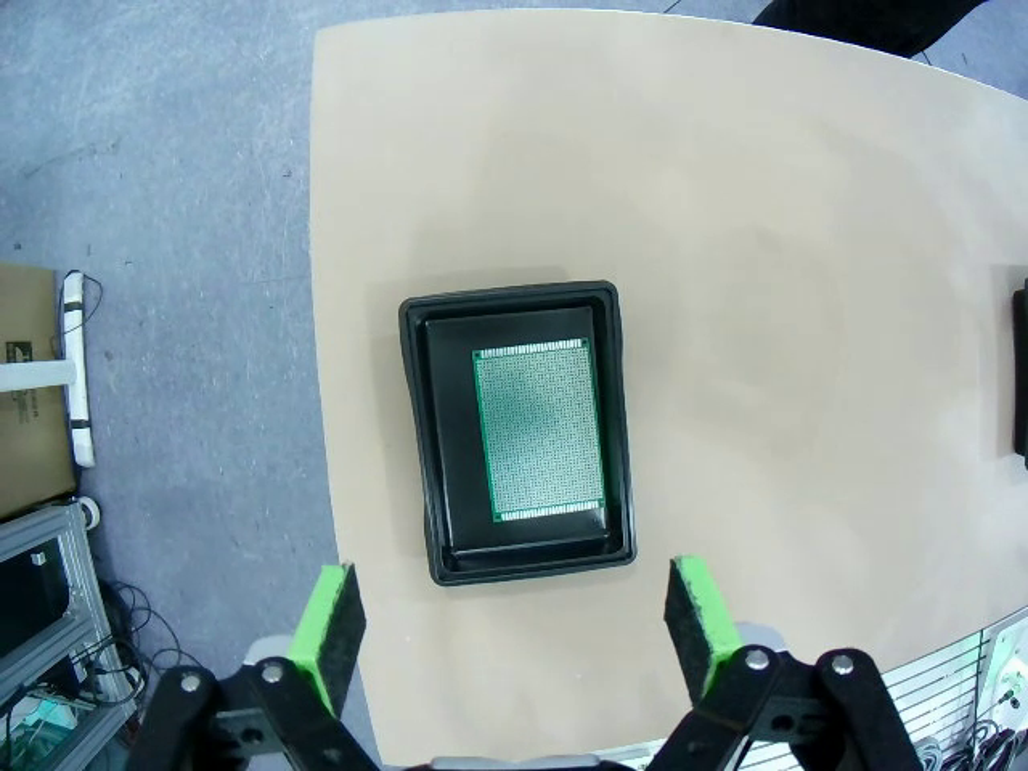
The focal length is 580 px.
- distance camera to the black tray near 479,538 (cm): 40
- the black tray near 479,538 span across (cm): 13
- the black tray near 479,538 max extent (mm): 189
